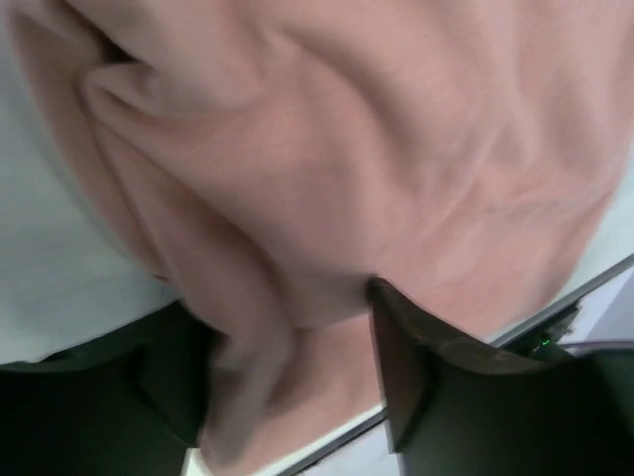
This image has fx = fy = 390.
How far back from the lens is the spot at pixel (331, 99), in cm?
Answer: 10.6 cm.
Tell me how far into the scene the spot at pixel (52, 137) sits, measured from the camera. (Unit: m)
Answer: 0.088 m.
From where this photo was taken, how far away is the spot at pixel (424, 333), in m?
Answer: 0.089 m.
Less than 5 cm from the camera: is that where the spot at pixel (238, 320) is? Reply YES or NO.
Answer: NO.
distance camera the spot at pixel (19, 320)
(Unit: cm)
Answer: 11.5 cm.
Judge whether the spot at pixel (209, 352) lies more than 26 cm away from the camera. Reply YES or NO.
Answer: NO.
